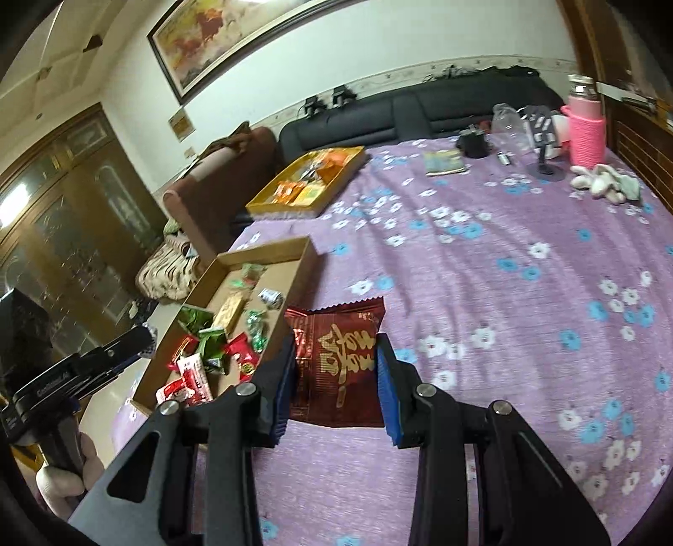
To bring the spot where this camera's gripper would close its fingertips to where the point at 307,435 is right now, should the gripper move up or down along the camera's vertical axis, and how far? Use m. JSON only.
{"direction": "down", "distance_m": 0.102}

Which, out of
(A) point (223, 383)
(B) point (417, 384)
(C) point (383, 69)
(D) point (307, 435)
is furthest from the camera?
(C) point (383, 69)

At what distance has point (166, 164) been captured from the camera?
7.579 feet

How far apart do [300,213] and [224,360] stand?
312mm

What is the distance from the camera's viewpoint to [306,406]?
0.099 metres

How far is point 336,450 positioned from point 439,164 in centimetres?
51.0

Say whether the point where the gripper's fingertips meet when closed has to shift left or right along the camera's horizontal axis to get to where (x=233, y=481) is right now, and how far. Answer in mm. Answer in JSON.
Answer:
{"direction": "left", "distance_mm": 24}

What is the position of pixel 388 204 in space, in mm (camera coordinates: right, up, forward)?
(90, 121, 414)

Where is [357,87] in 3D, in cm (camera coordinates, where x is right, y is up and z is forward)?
(15.4, 124.0, 135.3)

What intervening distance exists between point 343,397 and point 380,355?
23mm

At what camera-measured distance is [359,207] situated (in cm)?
44.1

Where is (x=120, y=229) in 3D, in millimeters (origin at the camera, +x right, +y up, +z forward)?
(-2545, 563, 2269)

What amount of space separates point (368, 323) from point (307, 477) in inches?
6.11

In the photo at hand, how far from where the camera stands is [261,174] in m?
1.627

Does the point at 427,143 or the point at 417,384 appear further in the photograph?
the point at 427,143

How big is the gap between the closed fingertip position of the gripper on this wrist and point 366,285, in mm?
180

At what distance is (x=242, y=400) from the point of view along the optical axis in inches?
2.81

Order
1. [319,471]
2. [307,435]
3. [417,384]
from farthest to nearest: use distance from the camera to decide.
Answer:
[307,435] → [319,471] → [417,384]

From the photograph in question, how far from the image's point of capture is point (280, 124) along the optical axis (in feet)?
5.588

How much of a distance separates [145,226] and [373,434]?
349.1cm

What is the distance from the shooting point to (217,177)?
1320mm

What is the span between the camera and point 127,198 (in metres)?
2.317

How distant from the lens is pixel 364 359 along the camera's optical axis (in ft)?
0.340

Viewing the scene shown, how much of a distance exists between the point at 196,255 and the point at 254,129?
1026 mm

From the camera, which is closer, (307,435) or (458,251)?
(307,435)

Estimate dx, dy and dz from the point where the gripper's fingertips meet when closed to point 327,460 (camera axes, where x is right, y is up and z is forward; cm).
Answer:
(-0.7, -11.3, 4.3)

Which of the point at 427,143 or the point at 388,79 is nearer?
the point at 427,143
